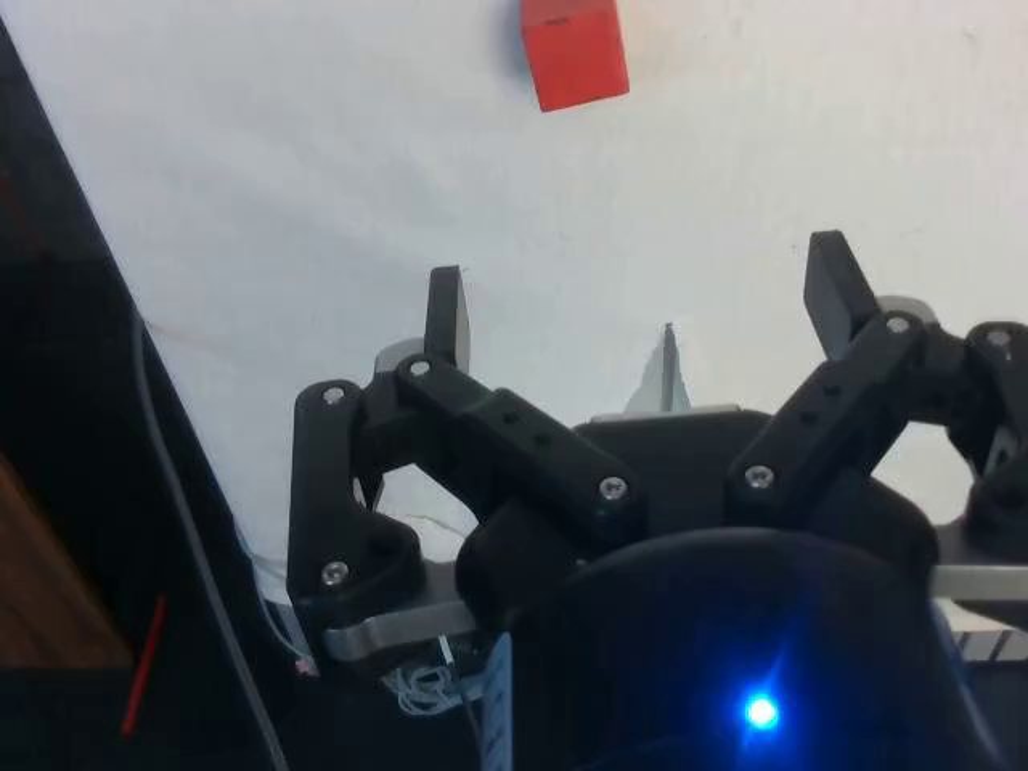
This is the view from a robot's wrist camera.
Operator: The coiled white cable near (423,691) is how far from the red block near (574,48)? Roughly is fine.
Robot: It's about 30 in.
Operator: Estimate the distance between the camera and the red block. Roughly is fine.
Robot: Depth: 20 in.
